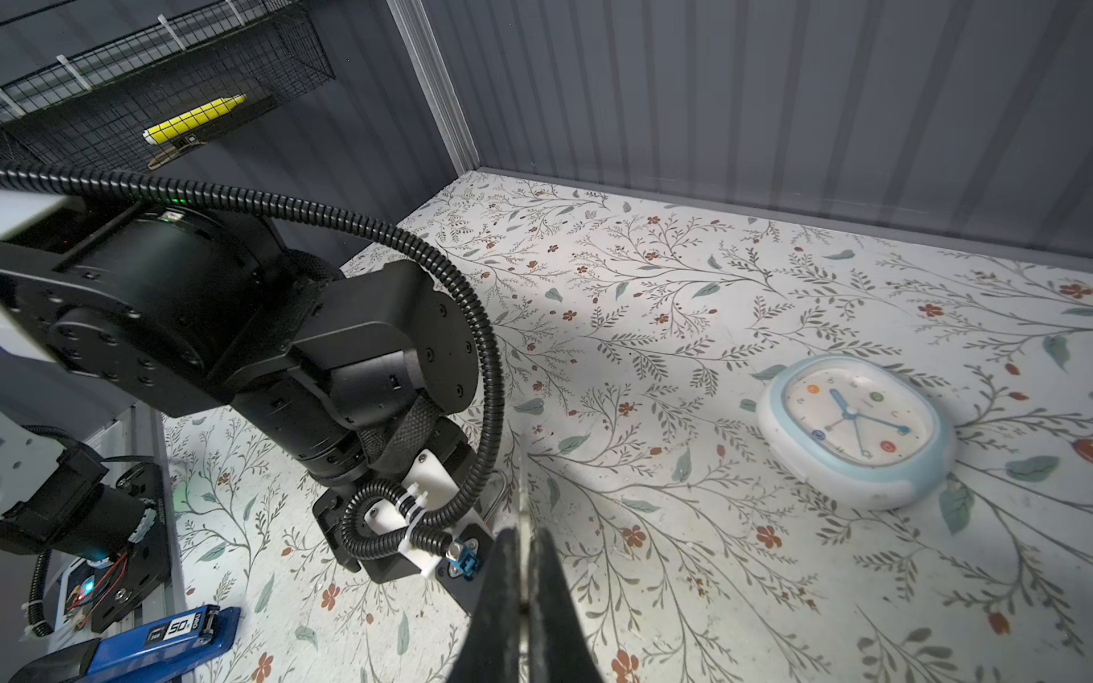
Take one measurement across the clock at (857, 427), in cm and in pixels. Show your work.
Actual size ≈ 10.1 cm
Edge pixels: (820, 491), (891, 373)
Size in the image = √((891 − 820)² + (491 − 373)²) = 138 px
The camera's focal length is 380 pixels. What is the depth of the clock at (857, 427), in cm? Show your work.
Depth = focal length × actual size / size in the image = 380 × 10.1 / 138 = 27.8 cm
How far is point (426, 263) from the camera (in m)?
0.159
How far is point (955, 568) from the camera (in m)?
0.228
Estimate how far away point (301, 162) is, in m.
0.706
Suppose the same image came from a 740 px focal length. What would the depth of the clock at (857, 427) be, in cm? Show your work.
Depth = focal length × actual size / size in the image = 740 × 10.1 / 138 = 54.2 cm
